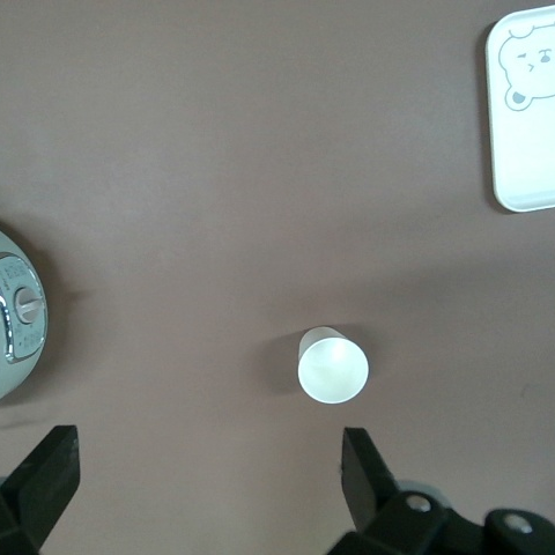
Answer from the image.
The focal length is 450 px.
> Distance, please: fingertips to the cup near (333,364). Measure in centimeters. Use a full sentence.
The straight-line distance between the gripper tips and the cup near (333,364) is 34.6 centimeters.
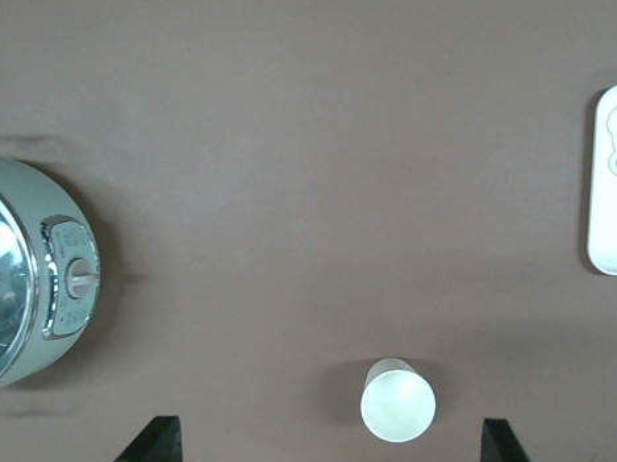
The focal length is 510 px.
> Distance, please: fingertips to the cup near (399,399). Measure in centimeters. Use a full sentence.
The straight-line distance between the gripper tips and the cup near (399,399) is 36.2 centimeters.
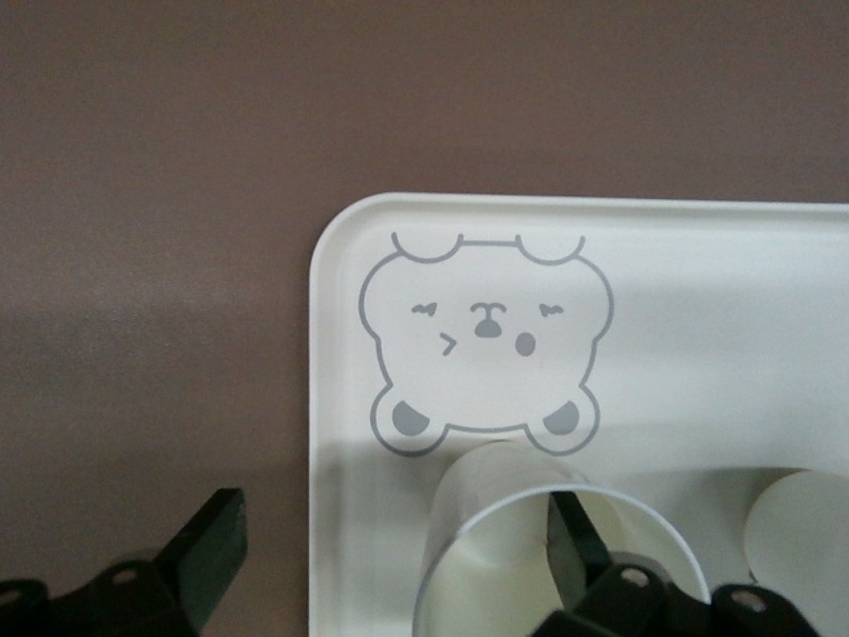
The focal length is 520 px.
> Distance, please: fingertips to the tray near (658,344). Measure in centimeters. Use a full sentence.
The straight-line distance between the gripper tips and the tray near (658,344) is 12.8 centimeters.
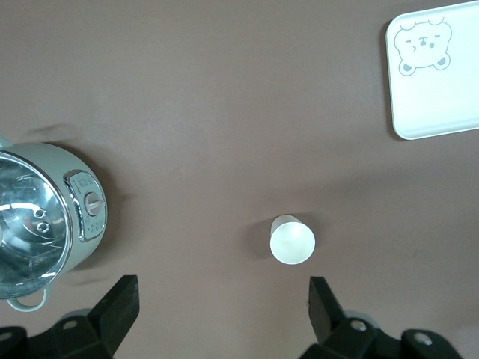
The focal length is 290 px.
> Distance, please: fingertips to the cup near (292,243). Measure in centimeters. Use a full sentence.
The straight-line distance between the gripper tips and the cup near (292,243) is 34.5 centimeters.
